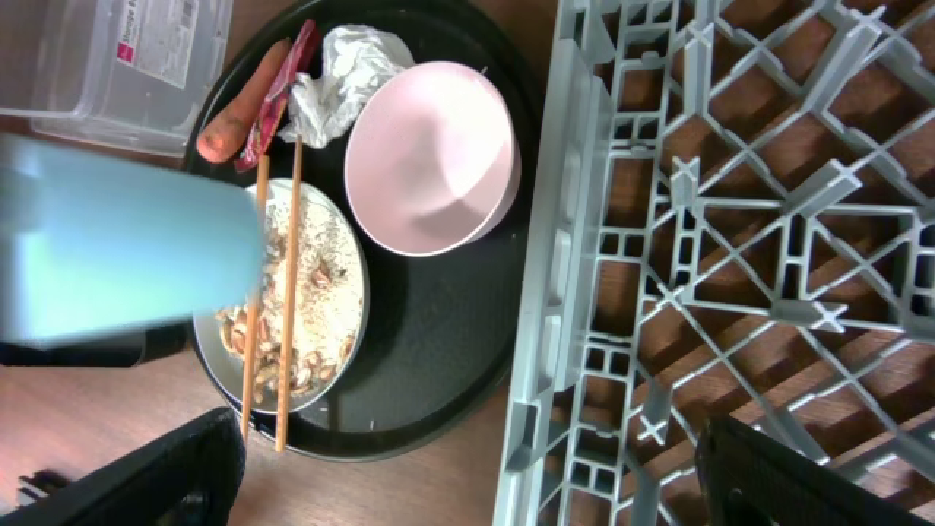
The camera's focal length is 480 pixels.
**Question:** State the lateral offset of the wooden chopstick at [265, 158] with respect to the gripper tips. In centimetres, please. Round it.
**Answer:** Left: 16 centimetres.

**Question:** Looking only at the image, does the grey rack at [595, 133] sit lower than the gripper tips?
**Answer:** No.

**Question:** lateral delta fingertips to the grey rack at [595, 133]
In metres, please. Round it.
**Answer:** Right: 0.07 metres.

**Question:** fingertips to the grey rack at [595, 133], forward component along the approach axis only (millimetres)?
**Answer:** 178 millimetres.

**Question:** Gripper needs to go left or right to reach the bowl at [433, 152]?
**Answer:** Left.

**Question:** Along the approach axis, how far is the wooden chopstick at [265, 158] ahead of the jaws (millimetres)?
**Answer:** 306 millimetres.

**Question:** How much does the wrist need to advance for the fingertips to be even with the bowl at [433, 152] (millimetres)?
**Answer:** 267 millimetres.

